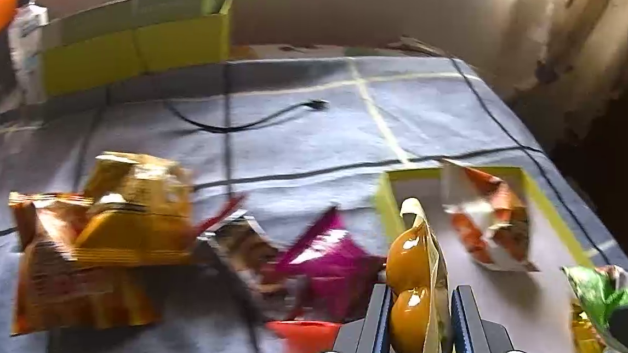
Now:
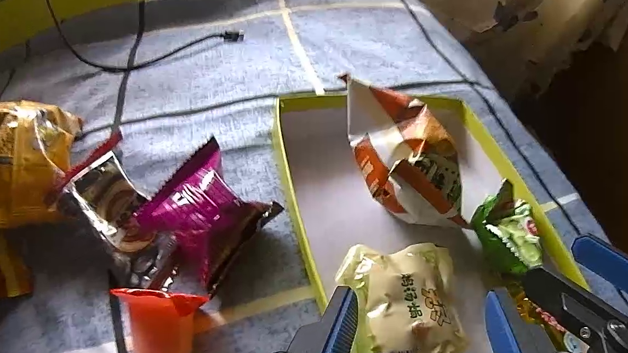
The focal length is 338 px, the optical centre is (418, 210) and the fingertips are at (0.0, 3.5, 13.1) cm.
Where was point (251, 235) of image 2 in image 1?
[375, 281]
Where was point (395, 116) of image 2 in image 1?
[483, 190]
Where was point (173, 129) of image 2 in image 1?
[287, 190]
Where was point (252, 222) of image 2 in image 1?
[377, 271]
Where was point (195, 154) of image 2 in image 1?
[324, 216]
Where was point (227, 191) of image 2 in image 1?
[356, 247]
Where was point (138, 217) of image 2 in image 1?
[277, 265]
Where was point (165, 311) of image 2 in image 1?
[324, 339]
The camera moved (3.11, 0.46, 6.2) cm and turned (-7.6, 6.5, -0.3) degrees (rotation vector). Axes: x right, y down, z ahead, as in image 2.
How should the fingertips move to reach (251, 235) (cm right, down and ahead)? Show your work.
In image 1: (375, 281)
Lens distortion: too large to triangulate
Depth ~ 15.2 cm
Right of the camera ~ -8.2 cm
Down from the camera ~ 1.2 cm
Offset = (right, down, depth) - fingertips = (-8.2, 1.2, 15.2) - (0.0, 3.5, 13.1) = (-8.2, -2.3, 2.1) cm
Between the fingers? no
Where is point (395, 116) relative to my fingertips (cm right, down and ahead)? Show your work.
In image 1: (483, 190)
Lens distortion: small
Corrected for the turn = (483, 190) rotated by (7.6, -6.5, 0.3) degrees = (445, 145)
Shift in x = 445 - 395 = 50 px
Pixels from centre = 445 - 418 = 27 px
Depth = (focal length * move right - pixels from centre * move ahead) / shift = (338 * 3.11 - 27 * 6.2) / 50 = (1051.18 - 167.4) / 50 = 883.78 / 50 = 17.7 cm
Right of the camera ~ -1.2 cm
Down from the camera ~ -5.1 cm
Offset = (right, down, depth) - fingertips = (-1.2, -5.1, 17.7) - (0.0, 3.5, 13.1) = (-1.2, -8.6, 4.6) cm
Between the fingers? no
